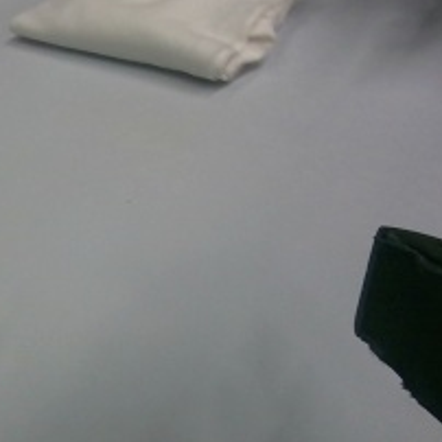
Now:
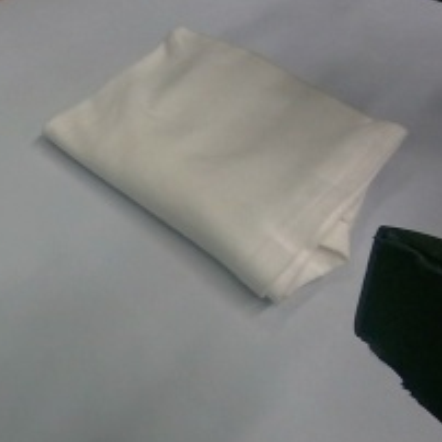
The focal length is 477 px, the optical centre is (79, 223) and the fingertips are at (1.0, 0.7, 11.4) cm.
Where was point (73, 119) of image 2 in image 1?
[36, 15]
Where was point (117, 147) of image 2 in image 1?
[72, 15]
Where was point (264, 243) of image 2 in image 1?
[202, 39]
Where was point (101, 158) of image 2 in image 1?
[61, 27]
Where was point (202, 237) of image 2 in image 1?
[152, 51]
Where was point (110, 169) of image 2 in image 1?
[70, 33]
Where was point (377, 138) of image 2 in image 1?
out of view
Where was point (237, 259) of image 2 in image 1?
[181, 55]
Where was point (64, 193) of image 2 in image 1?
[36, 64]
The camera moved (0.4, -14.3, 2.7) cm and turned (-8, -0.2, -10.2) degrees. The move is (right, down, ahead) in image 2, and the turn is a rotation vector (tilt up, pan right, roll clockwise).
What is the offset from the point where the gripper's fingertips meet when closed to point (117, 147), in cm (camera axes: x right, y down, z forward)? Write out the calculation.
In image 1: (72, 15)
Lens distortion: small
Corrected for the turn = (72, 15) rotated by (8, 0.2, 10.2) degrees = (119, -67)
Shift in y = -67 - 147 = -214 px
Pixels from centre = -67 - 223 = -290 px
Depth = (focal length * move down - pixels from centre * move ahead) / shift = (477 * (-14.3) - (-290) * 2.7) / (-214) = (-6821.1 - (-783)) / (-214) = -6038.1 / (-214) = 28.2 cm
Right of the camera = (x - centre x) * depth / focal length = (117 - 79) * 28.2 / 477 = 2.2 cm
Down from the camera = (y - centre y) * depth / focal length = (147 - 223) * 28.2 / 477 = -4.5 cm
Offset = (right, down, depth) - fingertips = (2.2, -4.5, 28.2) - (1.0, 0.7, 11.4) = (1.2, -5.2, 16.8) cm
Between the fingers? no
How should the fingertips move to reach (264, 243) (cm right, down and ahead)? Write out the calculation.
In image 1: (202, 39)
Lens distortion: small
Corrected for the turn = (202, 39) rotated by (8, 0.2, 10.2) degrees = (250, -15)
Shift in y = -15 - 243 = -258 px
Pixels from centre = -15 - 223 = -238 px
Depth = (focal length * move down - pixels from centre * move ahead) / shift = (477 * (-14.3) - (-238) * 2.7) / (-258) = (-6821.1 - (-642.6)) / (-258) = -6178.5 / (-258) = 23.9 cm
Right of the camera = (x - centre x) * depth / focal length = (264 - 79) * 23.9 / 477 = 9.3 cm
Down from the camera = (y - centre y) * depth / focal length = (243 - 223) * 23.9 / 477 = 1.0 cm
Offset = (right, down, depth) - fingertips = (9.3, 1.0, 23.9) - (1.0, 0.7, 11.4) = (8.3, 0.3, 12.5) cm
Between the fingers? no
